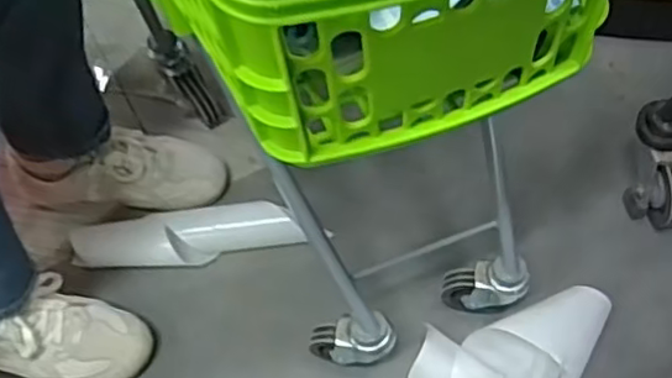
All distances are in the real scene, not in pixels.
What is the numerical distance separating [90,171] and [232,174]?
0.168 m

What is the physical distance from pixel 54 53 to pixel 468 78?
0.484 meters

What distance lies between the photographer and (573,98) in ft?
3.417

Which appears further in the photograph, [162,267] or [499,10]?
[162,267]

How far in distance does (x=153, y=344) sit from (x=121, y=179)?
0.646 feet

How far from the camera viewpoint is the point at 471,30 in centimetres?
39.3

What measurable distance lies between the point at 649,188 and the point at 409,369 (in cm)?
36.2

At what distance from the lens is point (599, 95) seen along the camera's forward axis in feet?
3.372

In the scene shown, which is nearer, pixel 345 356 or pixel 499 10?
pixel 499 10

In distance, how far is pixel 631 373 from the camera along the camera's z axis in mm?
777

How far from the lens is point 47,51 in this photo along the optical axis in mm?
776

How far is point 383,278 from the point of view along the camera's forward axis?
88.6cm

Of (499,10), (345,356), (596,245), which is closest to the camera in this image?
(499,10)

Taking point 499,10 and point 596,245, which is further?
point 596,245

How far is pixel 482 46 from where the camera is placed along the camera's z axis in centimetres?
41.1

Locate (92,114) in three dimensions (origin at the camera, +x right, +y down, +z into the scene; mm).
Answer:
(-247, -74, 856)

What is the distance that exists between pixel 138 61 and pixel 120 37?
8.3cm

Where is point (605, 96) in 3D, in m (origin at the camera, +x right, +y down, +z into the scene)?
(0.390, -0.134, 1.024)

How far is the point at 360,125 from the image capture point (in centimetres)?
44.4

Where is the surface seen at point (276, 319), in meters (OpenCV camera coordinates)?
(-0.064, 0.151, 0.863)

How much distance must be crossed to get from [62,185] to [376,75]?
0.622m

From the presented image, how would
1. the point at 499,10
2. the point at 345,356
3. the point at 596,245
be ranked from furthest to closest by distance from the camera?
the point at 596,245 → the point at 345,356 → the point at 499,10

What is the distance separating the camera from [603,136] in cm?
99.2
